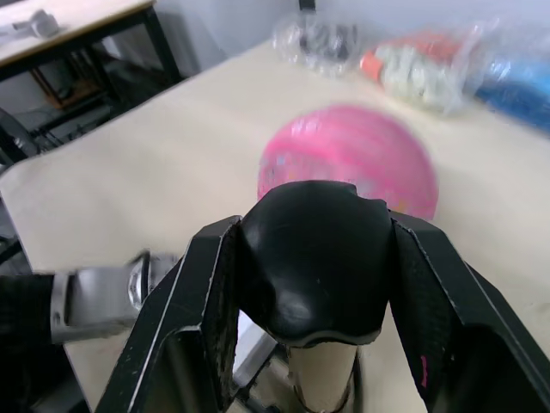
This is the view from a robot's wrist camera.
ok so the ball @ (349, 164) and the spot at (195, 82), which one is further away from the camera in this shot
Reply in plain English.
As for the ball @ (349, 164) and the spot at (195, 82), the farther away is the spot at (195, 82).
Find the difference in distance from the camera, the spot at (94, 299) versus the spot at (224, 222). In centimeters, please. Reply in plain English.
The additional distance from the camera to the spot at (94, 299), beyond the spot at (224, 222), is 19 cm.
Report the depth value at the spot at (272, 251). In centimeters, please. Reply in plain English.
Relative to the camera, the spot at (272, 251) sits at a depth of 8 cm.
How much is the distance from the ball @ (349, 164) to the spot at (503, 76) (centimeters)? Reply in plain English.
In the real scene, the ball @ (349, 164) and the spot at (503, 76) are separated by 40 cm, point to point.
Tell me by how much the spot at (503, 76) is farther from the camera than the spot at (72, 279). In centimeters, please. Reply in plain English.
The distance from the camera to the spot at (503, 76) exceeds that to the spot at (72, 279) by 23 cm.
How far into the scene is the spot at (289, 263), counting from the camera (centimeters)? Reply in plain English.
The camera sees the spot at (289, 263) at a depth of 7 cm.
